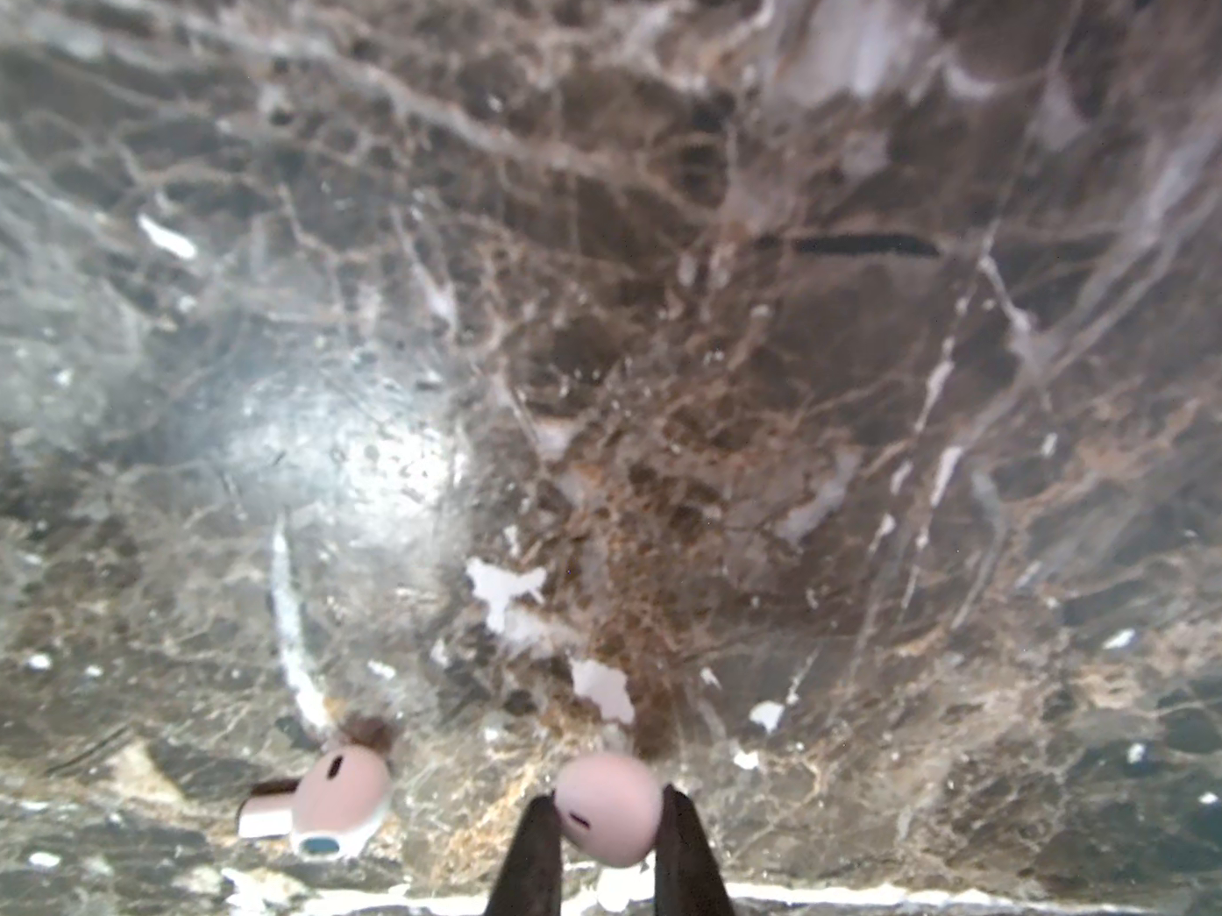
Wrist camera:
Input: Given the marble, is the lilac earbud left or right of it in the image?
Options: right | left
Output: left
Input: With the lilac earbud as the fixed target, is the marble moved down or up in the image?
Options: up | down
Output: down
